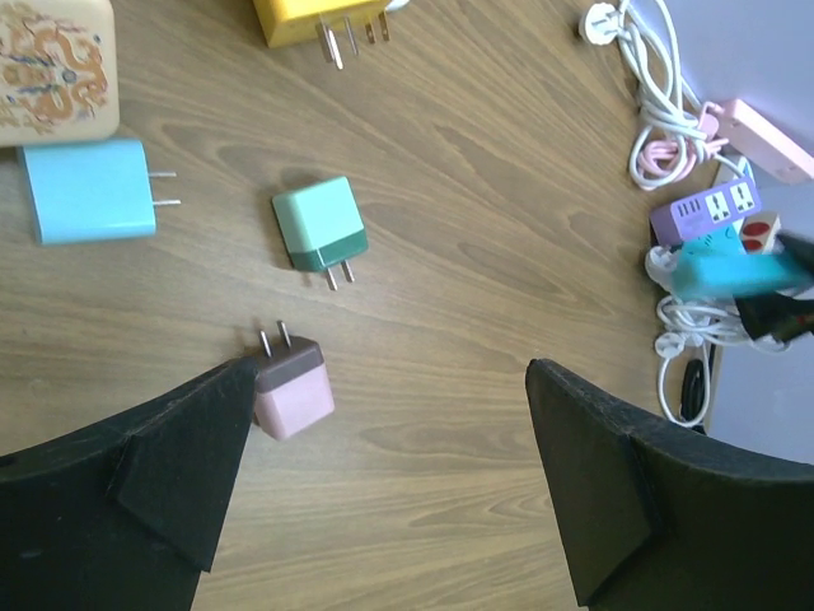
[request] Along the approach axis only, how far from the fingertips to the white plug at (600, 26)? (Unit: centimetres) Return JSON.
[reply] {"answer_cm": 39.3}
